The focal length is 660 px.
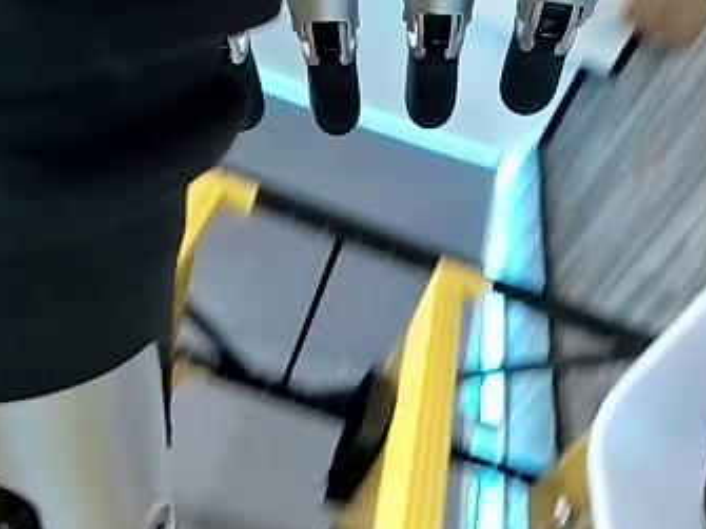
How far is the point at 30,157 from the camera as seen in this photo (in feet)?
0.178

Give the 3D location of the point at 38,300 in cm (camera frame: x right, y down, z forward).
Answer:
(-2.8, 0.3, 6.1)

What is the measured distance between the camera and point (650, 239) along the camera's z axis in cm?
142.0

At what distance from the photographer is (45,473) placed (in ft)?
0.235

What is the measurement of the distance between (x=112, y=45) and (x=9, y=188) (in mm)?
14

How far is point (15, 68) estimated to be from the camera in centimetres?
5.1

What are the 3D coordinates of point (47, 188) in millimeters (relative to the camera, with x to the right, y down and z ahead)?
(-25, -6, 55)

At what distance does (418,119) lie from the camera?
0.202 meters

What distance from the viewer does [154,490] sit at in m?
0.083

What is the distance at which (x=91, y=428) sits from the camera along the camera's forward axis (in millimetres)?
71

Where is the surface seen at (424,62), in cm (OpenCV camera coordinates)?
(2.0, -5.5, 17.8)

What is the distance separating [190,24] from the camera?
56 millimetres

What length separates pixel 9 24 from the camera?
0.160ft
